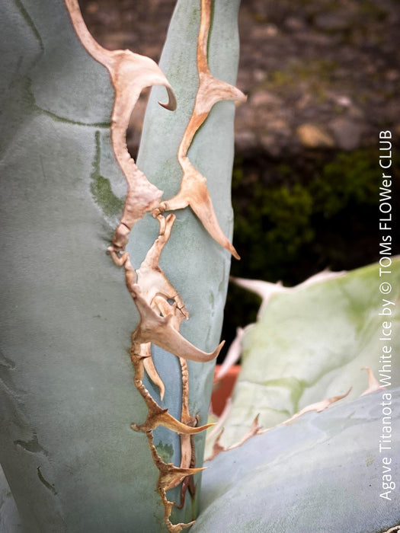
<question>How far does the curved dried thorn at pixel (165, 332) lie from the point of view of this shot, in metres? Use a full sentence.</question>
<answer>The distance between the lens and the curved dried thorn at pixel (165, 332) is 0.333 metres.</answer>
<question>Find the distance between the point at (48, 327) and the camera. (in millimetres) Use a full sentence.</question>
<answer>In this image, the depth of the point at (48, 327) is roughly 336 millimetres.</answer>
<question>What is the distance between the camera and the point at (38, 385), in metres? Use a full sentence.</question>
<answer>The camera sees the point at (38, 385) at a depth of 0.342 metres.</answer>
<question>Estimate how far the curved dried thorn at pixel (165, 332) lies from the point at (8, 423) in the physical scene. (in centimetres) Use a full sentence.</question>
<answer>A string stretched from the point at (8, 423) to the curved dried thorn at pixel (165, 332) would measure 7.0 centimetres.</answer>
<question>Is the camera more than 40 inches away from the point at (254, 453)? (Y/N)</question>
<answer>N</answer>
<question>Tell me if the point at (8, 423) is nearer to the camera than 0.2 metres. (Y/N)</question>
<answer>N</answer>
